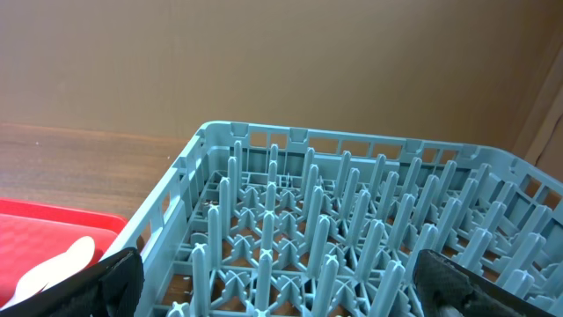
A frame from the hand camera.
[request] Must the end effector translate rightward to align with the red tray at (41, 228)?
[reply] no
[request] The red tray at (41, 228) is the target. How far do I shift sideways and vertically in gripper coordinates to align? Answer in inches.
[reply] 11.4 in left / 5.9 in down
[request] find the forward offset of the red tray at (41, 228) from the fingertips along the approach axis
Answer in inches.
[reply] 8.0 in
